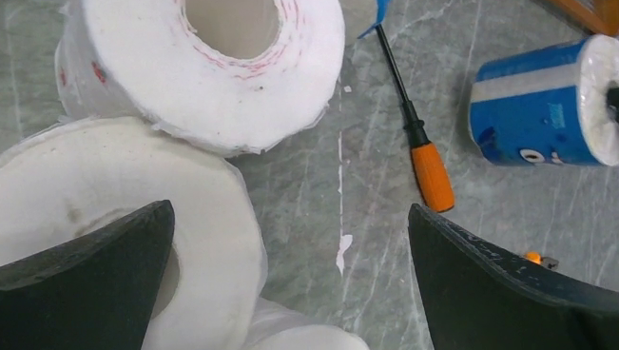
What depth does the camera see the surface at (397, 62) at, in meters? 0.382
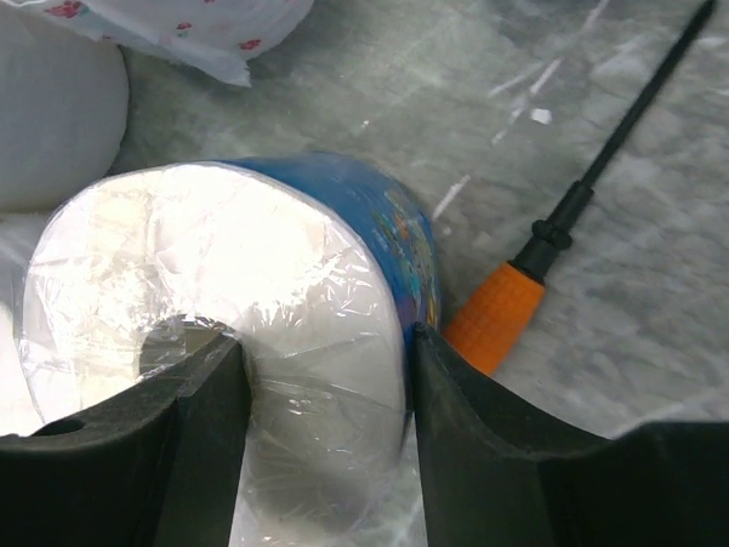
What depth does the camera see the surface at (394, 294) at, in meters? 0.125
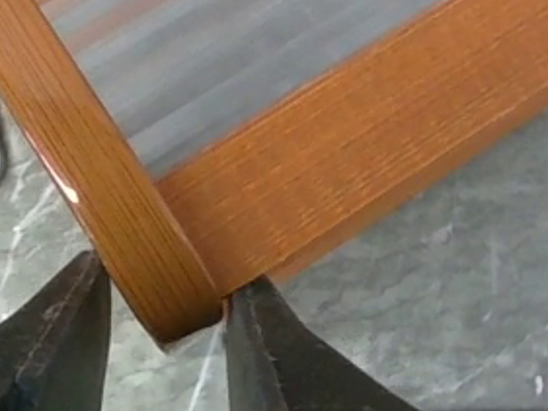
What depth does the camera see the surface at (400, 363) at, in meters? 0.416
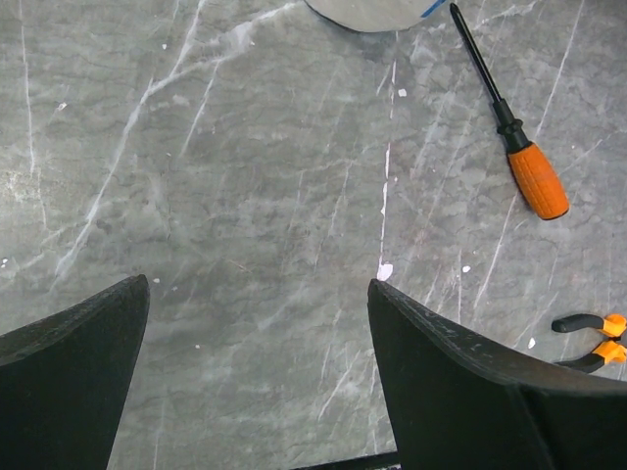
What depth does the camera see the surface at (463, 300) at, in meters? 0.340
